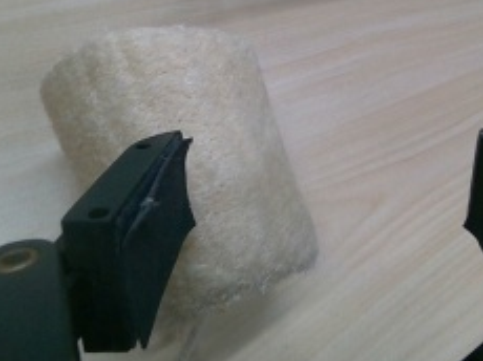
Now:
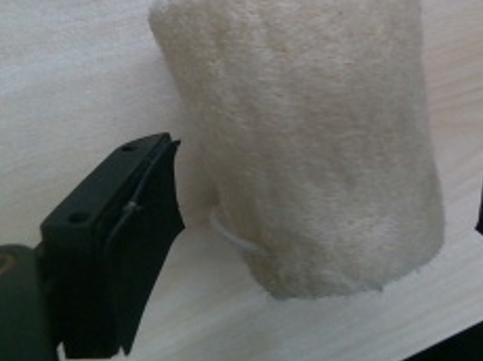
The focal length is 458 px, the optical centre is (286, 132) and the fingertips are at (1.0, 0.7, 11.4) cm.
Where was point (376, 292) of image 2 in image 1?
out of view
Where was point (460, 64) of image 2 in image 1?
[326, 150]
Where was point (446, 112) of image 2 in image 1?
[324, 191]
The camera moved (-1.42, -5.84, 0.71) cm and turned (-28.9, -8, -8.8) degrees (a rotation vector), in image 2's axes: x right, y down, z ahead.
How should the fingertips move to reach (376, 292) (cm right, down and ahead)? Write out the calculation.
Match in image 1: out of view, so can't triangulate
Depth ≈ 17.0 cm
Right of the camera = (x - centre x) * depth / focal length = (376 - 286) * 17.0 / 458 = 3.3 cm
Down from the camera = (y - centre y) * depth / focal length = (292 - 132) * 17.0 / 458 = 5.9 cm
From the fingertips = (right, down, depth) - fingertips = (3.3, 5.9, 17.0) - (1.0, 0.7, 11.4) = (2.3, 5.2, 5.6) cm
Between the fingers? no
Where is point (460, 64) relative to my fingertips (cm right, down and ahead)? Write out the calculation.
Match in image 1: (326, 150)
Lens distortion: small
With the camera's turn undone = (326, 150) rotated by (28.9, 8, 8.8) degrees = (417, -87)
Parallax in y = -87 - 64 = -151 px
Pixels from centre = -87 - 132 = -219 px
Depth = (focal length * move down - pixels from centre * move ahead) / parallax = (458 * (-5.84) - (-219) * 0.71) / (-151) = (-2674.72 - (-155.49)) / (-151) = -2519.23 / (-151) = 16.7 cm
Right of the camera = (x - centre x) * depth / focal length = (460 - 286) * 16.7 / 458 = 6.3 cm
Down from the camera = (y - centre y) * depth / focal length = (64 - 132) * 16.7 / 458 = -2.5 cm
From the fingertips = (right, down, depth) - fingertips = (6.3, -2.5, 16.7) - (1.0, 0.7, 11.4) = (5.3, -3.2, 5.3) cm
Between the fingers? no
